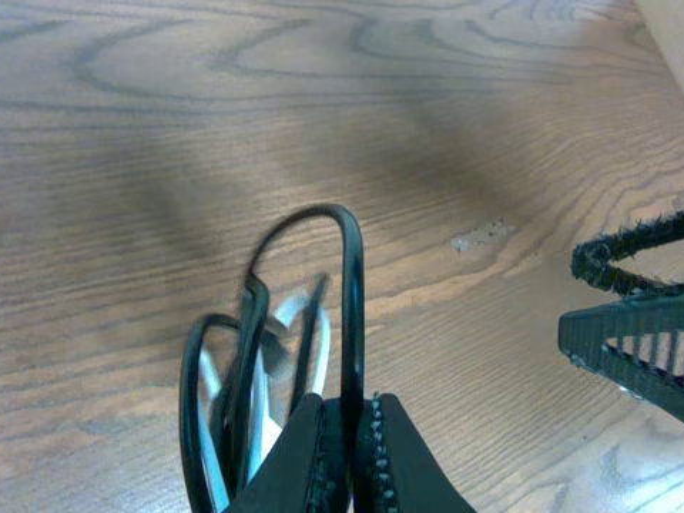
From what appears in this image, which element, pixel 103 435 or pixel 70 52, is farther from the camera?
pixel 70 52

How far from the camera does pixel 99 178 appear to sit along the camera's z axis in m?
0.312

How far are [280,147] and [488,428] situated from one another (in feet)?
0.930

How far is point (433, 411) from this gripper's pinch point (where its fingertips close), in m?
0.285

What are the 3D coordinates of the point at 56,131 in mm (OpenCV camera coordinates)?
(-191, -83, 310)

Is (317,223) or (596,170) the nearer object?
(317,223)

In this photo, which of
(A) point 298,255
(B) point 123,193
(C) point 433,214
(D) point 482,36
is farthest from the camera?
(D) point 482,36

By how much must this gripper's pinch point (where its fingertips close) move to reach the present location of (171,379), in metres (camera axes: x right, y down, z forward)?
(-0.108, 0.044, 0.197)

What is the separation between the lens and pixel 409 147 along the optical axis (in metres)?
0.432

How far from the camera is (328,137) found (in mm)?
398

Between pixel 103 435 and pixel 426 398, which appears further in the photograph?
pixel 426 398

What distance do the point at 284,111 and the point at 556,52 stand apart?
402mm

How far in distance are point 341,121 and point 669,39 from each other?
0.612 metres

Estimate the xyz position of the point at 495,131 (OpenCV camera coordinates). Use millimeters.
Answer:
(162, -132, 487)

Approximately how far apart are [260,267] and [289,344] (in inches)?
2.35

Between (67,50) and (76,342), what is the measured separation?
20.8cm

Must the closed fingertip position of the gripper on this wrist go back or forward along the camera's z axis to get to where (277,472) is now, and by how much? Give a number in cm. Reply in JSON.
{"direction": "back", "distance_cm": 3.2}

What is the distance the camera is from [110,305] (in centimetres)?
29.1

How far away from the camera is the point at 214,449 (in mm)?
283

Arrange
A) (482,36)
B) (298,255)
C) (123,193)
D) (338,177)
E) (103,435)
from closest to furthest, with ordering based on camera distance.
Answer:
1. (103,435)
2. (123,193)
3. (298,255)
4. (338,177)
5. (482,36)

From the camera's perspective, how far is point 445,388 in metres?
0.368

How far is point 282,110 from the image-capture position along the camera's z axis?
388mm

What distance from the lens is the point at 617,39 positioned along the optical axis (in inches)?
25.93

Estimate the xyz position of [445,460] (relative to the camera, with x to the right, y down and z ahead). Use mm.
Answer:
(79, 155, 349)

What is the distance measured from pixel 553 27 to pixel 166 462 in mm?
656

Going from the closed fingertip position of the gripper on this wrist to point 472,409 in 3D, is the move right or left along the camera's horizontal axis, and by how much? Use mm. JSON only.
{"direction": "right", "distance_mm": 105}

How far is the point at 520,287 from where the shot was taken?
1.421ft
